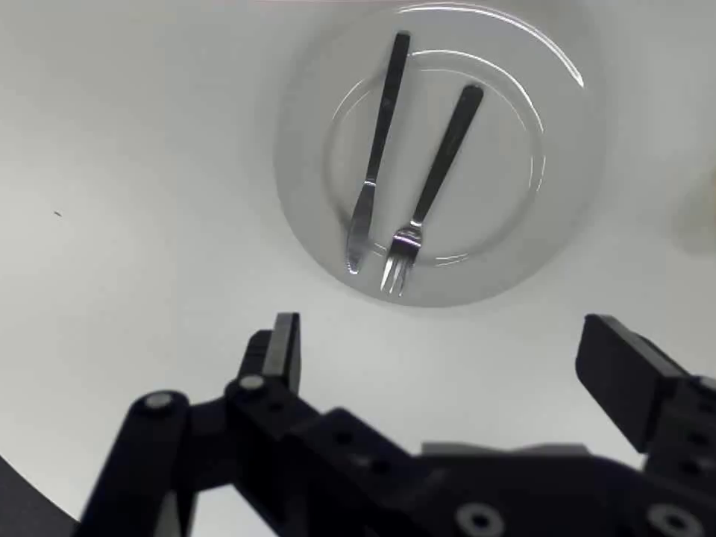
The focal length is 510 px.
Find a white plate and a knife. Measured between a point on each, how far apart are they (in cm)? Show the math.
White plate: pixel (517, 191), depth ≈ 42.4 cm
Knife: pixel (359, 232), depth ≈ 45.2 cm
Offset across the image ≈ 13.5 cm
Depth offset = 45.2 - 42.4 = 2.8 cm
Total distance = √(offset across the image² + depth offset²) = √(13.5² + 2.8²) = 13.8 cm
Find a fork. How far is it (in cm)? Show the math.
Position in the image: (408, 237)
Opposite edges: (386, 292), (471, 84)
Span in the image = √((471 - 386)² + (292 - 84)²) = 225 px
Physical span ≈ 19.5 cm
Depth = focal length · physical span / span in the image = 510 · 19.5 / 225 = 44.2 cm
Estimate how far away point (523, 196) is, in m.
0.426
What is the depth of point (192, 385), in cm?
62.3
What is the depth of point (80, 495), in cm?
79.9
